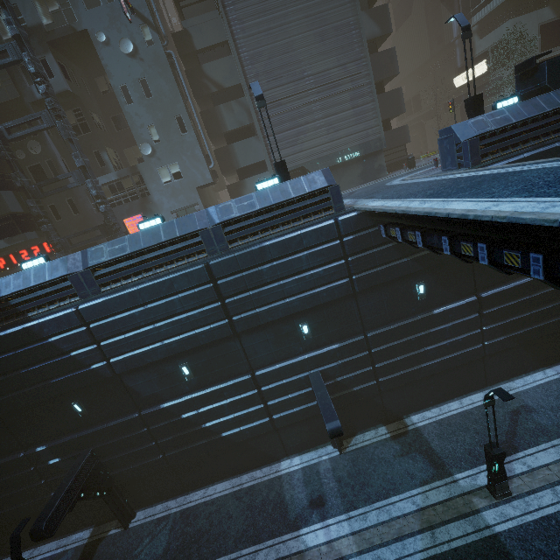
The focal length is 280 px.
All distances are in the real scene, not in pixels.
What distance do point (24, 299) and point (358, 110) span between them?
78.1ft

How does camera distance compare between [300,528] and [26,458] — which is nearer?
[300,528]

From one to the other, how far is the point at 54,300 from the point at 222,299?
24.5ft

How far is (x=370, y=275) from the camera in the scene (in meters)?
13.1

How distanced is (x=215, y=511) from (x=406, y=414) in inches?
448

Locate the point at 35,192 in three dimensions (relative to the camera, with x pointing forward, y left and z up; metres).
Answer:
(20.22, 17.66, 6.35)

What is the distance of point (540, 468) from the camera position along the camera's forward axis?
11680 millimetres

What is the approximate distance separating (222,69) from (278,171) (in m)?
14.6

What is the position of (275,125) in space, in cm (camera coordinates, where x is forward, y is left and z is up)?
(2103, 36, 1160)

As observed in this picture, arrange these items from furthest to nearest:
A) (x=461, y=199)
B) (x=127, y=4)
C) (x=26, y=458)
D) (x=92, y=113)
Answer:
1. (x=92, y=113)
2. (x=127, y=4)
3. (x=26, y=458)
4. (x=461, y=199)

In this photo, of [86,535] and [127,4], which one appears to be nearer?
[86,535]

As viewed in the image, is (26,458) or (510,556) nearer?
(510,556)

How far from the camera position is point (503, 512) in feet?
35.2

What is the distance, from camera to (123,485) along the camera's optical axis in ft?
49.9

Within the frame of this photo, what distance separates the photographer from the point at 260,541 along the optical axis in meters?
12.4

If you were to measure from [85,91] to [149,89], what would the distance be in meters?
6.61

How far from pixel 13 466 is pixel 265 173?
24.7m

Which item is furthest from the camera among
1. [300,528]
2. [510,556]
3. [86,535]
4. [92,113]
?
[92,113]

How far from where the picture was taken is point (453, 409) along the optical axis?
50.4 ft

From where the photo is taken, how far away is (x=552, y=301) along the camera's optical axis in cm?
1459

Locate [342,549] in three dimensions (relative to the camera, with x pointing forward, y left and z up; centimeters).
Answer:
(1120, -250, -1080)

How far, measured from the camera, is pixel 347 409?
15367mm

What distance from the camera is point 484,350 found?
1520 cm
